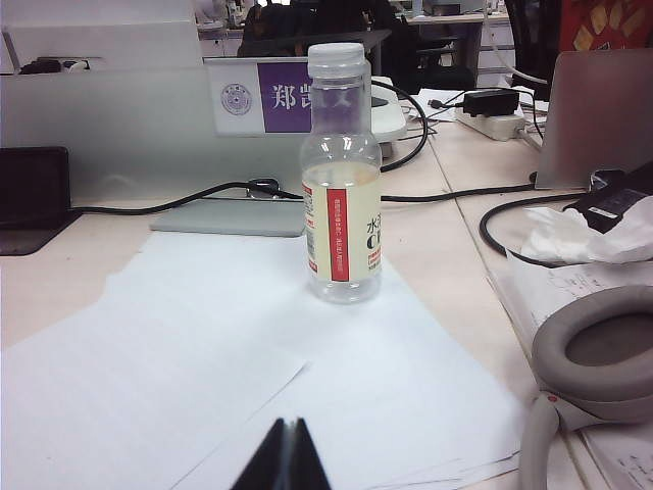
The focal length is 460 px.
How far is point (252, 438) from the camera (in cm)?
28.0
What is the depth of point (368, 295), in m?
0.397
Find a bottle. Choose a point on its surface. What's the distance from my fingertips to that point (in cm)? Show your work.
Where the fingertips would meet: at (289, 424), depth ~ 9.6 cm
Bottle: at (341, 152), depth ~ 34.0 cm
Ahead = object depth - fingertip depth = 34.0 - 9.6 = 24.4 cm
Right of the fingertips ~ 1.5 cm
Down from the fingertips ~ -10.4 cm
Distance = sqrt(ahead**2 + right**2 + down**2) = sqrt(24.4**2 + 1.5**2 + (-10.4)**2) = 26.6 cm
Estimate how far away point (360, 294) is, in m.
0.392
